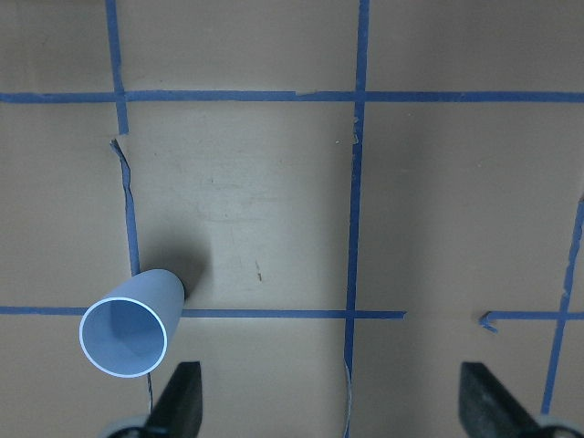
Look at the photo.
distance from camera to the point at (433, 373)? [centimetres] Digits only.
=> 49.8
distance from camera to the point at (221, 116)? [centimetres] Digits only.
=> 42.8
Tell which is farther away: the point at (142, 99) or the point at (284, 380).
=> point at (284, 380)
From where this photo was taken, how far away is the point at (73, 378)? [centimetres] Digits only.
=> 50.8
Quick one: depth of the point at (28, 366)? [centimetres] Digits only.
=> 50.4
Let me know the depth of the point at (78, 113). [centimetres] Digits only.
=> 42.9
